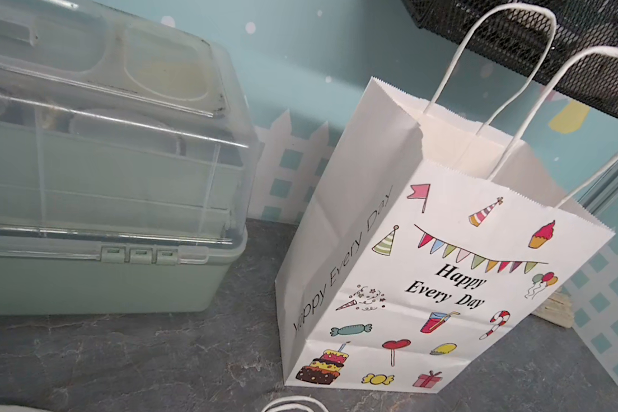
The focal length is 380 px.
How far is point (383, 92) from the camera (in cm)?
32.9
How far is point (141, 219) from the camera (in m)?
0.299
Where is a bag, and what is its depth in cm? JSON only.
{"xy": [441, 237], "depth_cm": 29.6}
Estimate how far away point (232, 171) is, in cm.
30.3
